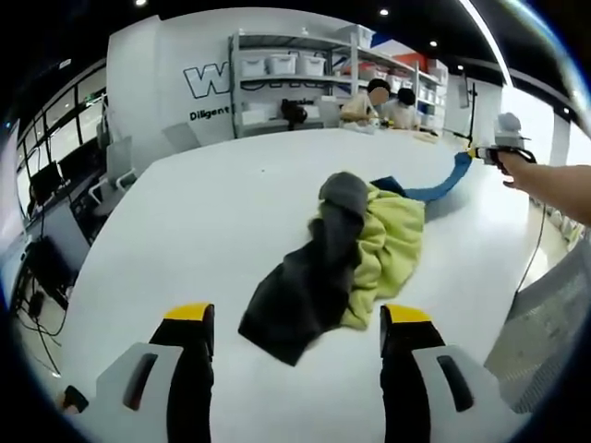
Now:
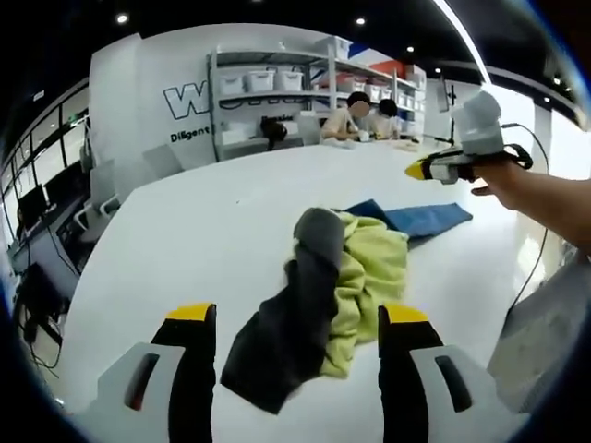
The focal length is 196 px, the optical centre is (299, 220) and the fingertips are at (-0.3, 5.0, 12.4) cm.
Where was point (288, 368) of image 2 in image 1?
[310, 315]
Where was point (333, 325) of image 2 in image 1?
[356, 275]
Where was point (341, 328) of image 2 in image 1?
[363, 279]
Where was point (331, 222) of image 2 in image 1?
[356, 184]
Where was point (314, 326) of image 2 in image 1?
[338, 274]
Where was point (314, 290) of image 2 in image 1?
[339, 242]
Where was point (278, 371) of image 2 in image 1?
[298, 321]
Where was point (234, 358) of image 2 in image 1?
[256, 304]
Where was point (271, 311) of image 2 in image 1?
[296, 263]
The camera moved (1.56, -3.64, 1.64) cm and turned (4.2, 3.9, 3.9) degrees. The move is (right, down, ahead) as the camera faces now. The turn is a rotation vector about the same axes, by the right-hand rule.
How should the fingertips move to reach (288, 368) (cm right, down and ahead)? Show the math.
In image 1: (310, 315)
Lens distortion: too large to triangulate
Estimated depth: about 13.7 cm
Right of the camera: about -1.0 cm
Down from the camera: about 13.1 cm
From the fingertips = (right, down, depth) - fingertips = (-1.0, 13.1, 13.7) - (-0.3, 5.0, 12.4) = (-0.7, 8.1, 1.3) cm
Between the fingers? no
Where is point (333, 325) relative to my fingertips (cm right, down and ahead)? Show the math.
In image 1: (356, 275)
Lens distortion: too large to triangulate
Estimated depth: about 17.3 cm
Right of the camera: about 3.4 cm
Down from the camera: about 10.4 cm
From the fingertips = (right, down, depth) - fingertips = (3.4, 10.4, 17.3) - (-0.3, 5.0, 12.4) = (3.7, 5.4, 4.9) cm
Between the fingers? no
